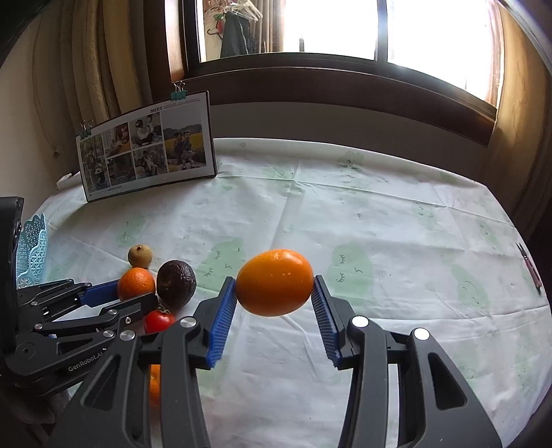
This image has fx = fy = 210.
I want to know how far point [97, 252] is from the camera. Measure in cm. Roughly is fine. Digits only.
21
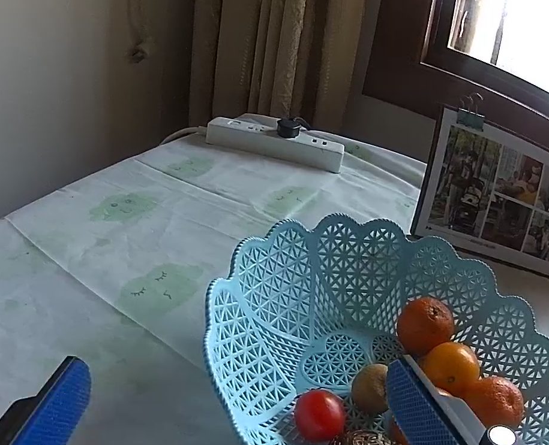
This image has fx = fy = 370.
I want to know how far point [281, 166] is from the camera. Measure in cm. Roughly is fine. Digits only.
46
